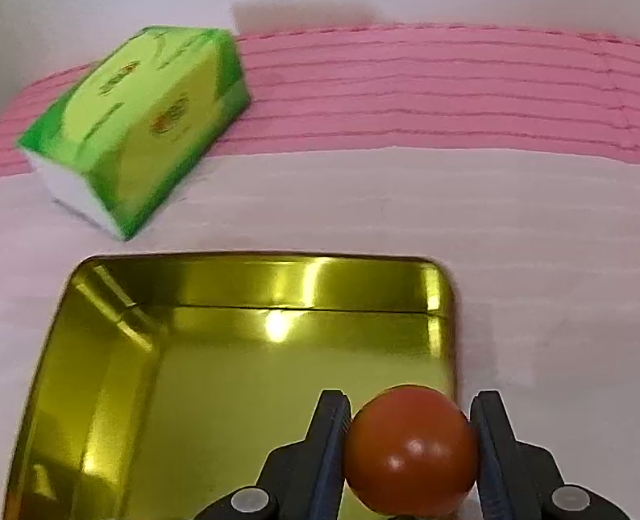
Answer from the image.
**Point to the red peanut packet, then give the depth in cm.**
Not in view

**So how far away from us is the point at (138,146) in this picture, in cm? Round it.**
27 cm

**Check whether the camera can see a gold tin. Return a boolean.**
True

